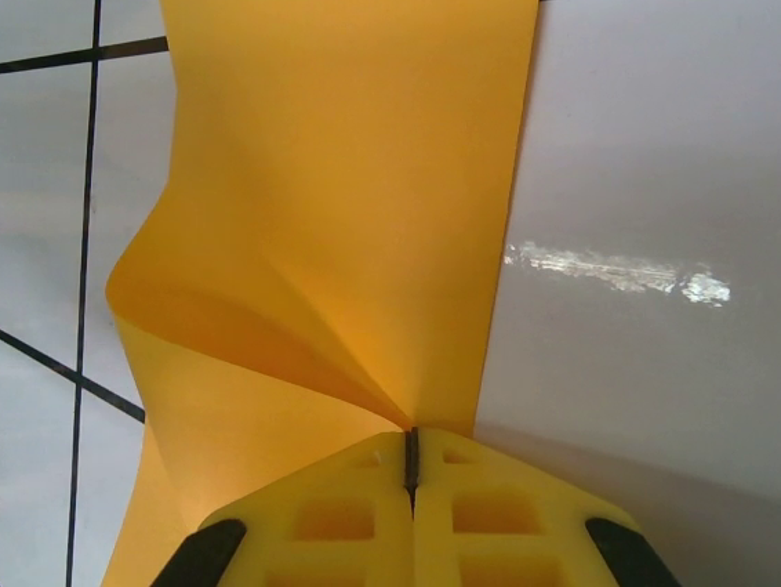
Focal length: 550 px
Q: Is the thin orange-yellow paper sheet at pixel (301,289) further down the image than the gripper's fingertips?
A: No.
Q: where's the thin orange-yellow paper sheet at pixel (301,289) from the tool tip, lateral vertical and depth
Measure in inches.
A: You'd move 0.9 inches left, 0.7 inches up and 1.1 inches forward.
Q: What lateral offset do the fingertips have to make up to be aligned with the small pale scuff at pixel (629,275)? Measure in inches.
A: 1.2 inches right to line up with the small pale scuff at pixel (629,275).
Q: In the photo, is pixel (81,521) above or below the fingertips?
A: Pixel (81,521) appears below the fingertips in the photo.
